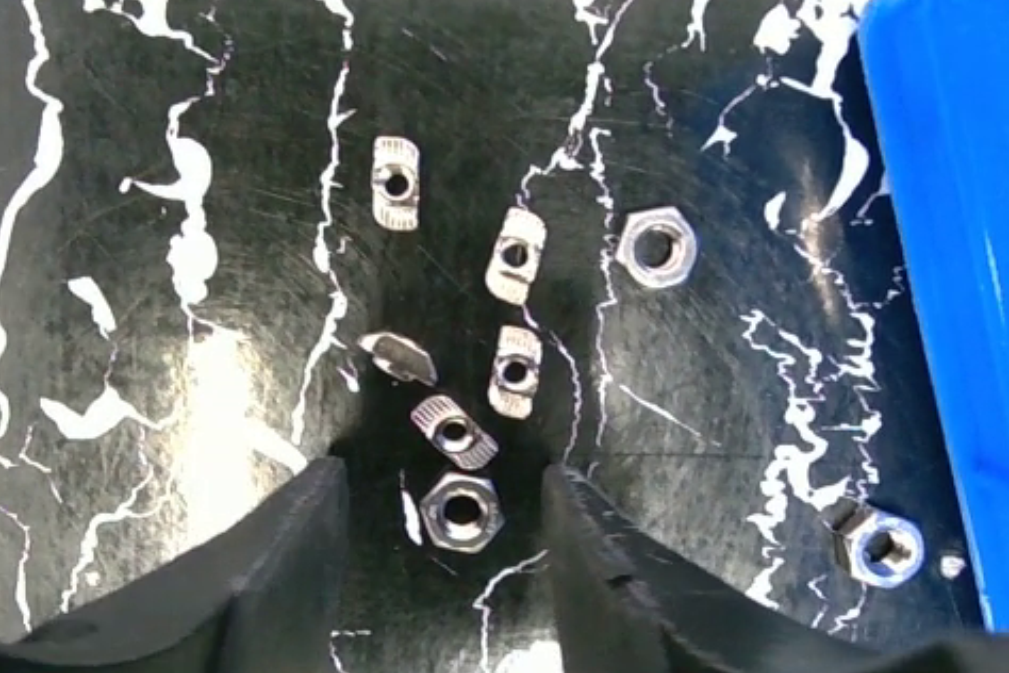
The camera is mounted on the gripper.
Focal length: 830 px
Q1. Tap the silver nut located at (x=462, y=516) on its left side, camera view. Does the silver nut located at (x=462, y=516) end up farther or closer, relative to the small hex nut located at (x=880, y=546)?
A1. closer

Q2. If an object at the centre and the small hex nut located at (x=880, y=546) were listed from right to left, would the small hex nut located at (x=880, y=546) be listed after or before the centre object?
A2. before

